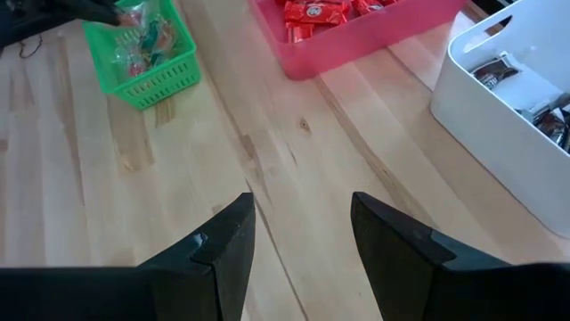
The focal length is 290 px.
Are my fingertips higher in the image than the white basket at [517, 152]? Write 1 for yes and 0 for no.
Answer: 0
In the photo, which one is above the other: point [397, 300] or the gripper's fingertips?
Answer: the gripper's fingertips
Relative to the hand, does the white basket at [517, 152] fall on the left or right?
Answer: right
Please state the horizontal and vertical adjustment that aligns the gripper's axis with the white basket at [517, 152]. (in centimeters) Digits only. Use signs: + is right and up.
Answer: 17.6, -2.1
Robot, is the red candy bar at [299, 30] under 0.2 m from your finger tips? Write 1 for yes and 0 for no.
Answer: 0
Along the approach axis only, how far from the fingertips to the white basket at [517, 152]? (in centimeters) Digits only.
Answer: 12.0
